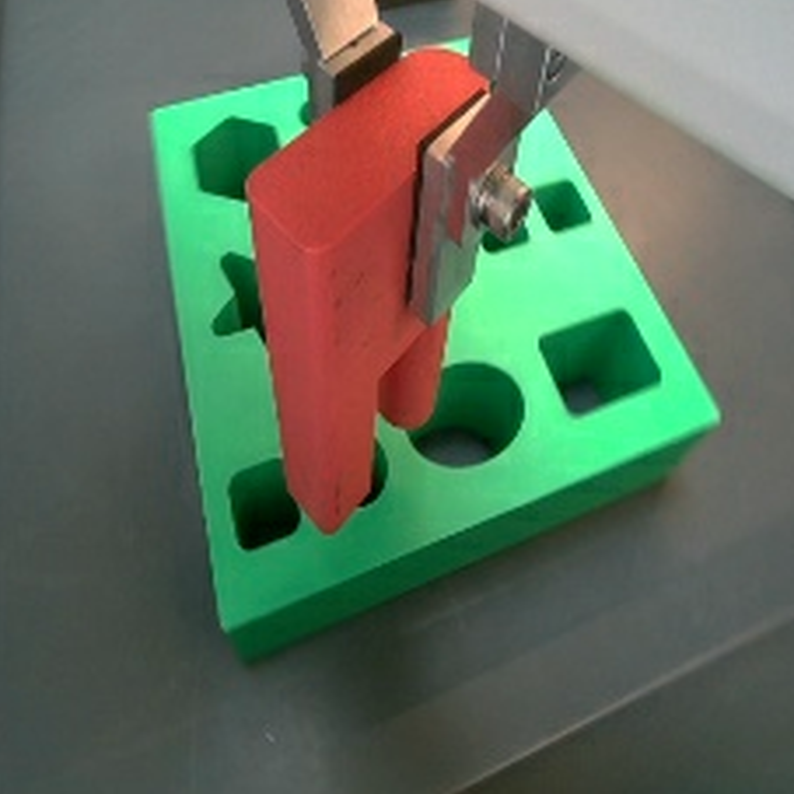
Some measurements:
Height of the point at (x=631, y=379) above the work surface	3.0 cm
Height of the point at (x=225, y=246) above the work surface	5.0 cm
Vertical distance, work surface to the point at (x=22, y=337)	0.0 cm
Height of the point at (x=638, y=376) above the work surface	3.5 cm
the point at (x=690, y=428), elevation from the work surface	4.9 cm
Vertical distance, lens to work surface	26.2 cm
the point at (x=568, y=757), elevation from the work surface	0.0 cm
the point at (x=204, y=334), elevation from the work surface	5.0 cm
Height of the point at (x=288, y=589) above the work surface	4.9 cm
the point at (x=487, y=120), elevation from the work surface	18.7 cm
